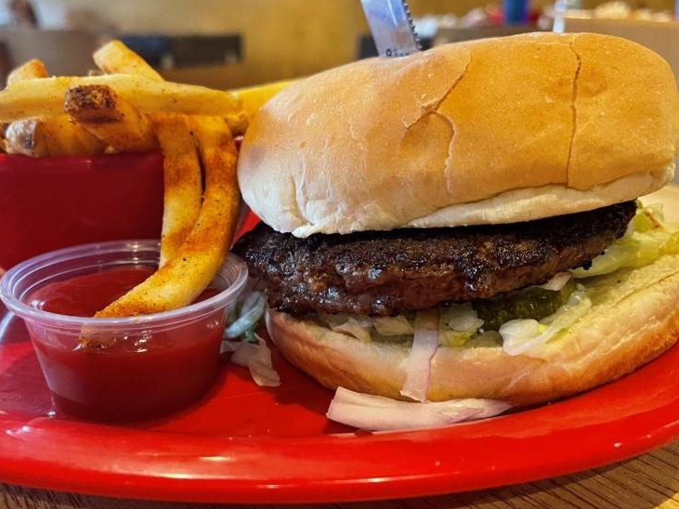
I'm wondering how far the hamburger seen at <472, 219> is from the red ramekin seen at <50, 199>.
13.5cm
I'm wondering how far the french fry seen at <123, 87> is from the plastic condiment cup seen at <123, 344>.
7.8cm
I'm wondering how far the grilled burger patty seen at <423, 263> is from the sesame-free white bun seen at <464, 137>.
3.3cm
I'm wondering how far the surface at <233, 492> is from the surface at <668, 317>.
13.2cm
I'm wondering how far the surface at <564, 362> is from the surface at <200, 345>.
9.7cm
